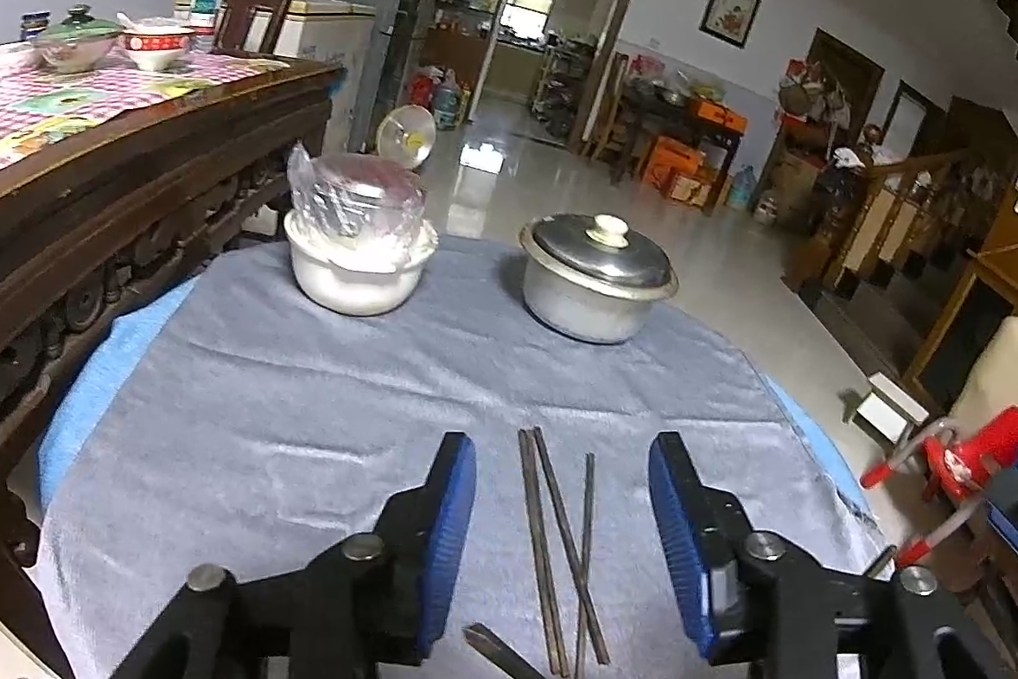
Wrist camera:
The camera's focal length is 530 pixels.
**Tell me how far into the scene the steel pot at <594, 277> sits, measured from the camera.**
63.6 cm

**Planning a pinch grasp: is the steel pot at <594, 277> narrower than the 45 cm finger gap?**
yes

